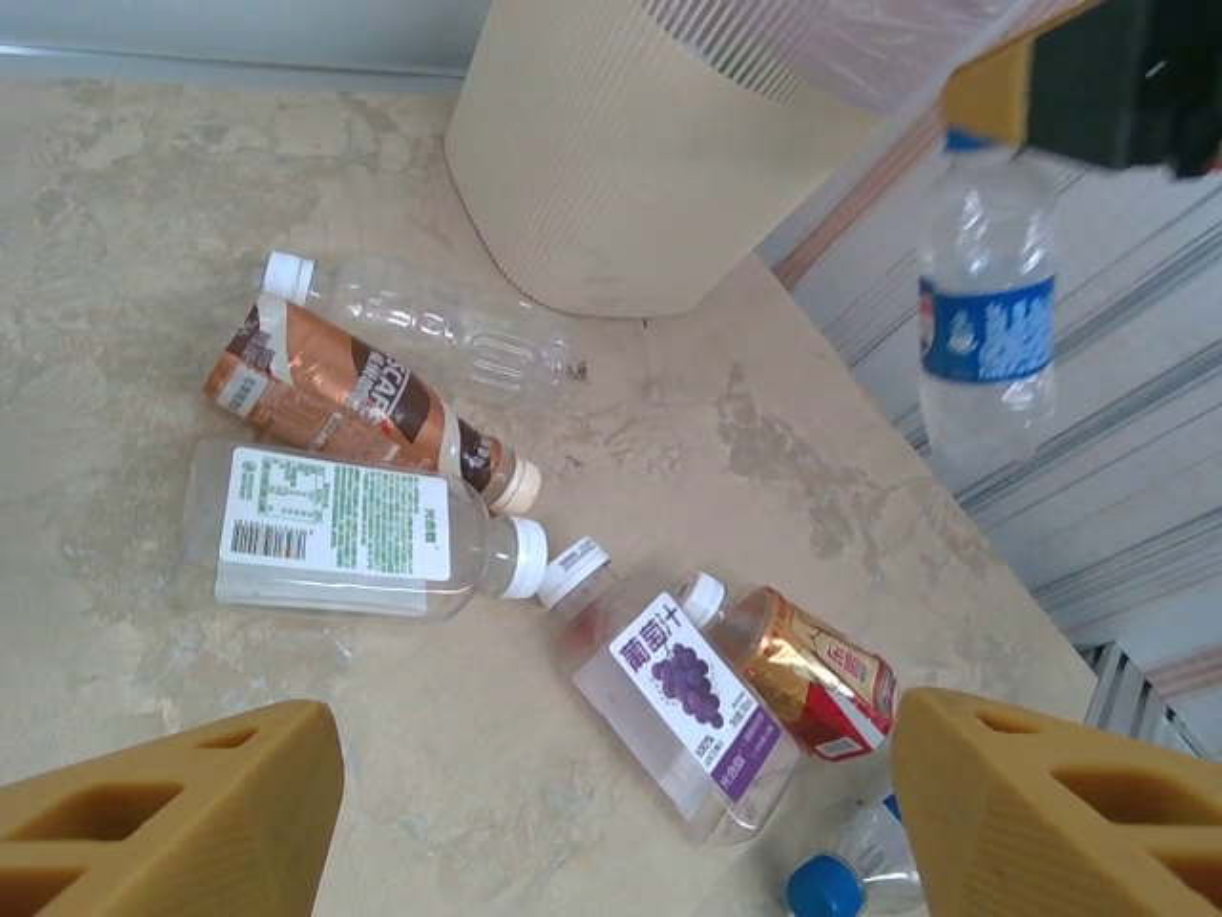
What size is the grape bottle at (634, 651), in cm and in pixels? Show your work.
True size ≈ 15.4 cm
Edge pixels: (561, 556), (765, 819)
Apparent size = sqrt((765 - 561)^2 + (819 - 556)^2) = 333 px
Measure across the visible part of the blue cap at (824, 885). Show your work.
True size ≈ 3.4 cm
Edge pixels: (787, 885), (862, 885)
Apparent size = 862 - 787 = 75 px
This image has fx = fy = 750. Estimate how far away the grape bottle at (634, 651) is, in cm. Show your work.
Distance = focal length * true size / apparent size = 750 * 15.4 / 333 = 34.7 cm
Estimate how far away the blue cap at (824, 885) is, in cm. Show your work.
Distance = focal length * true size / apparent size = 750 * 3.4 / 75 = 34.0 cm
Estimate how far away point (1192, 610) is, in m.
0.64
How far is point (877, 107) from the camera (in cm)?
43.5
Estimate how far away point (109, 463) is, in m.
0.32
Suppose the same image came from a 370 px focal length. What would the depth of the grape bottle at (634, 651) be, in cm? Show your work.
Distance = focal length * true size / apparent size = 370 * 15.4 / 333 = 17.1 cm
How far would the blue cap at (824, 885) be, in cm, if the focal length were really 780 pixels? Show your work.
Distance = focal length * true size / apparent size = 780 * 3.4 / 75 = 35.4 cm
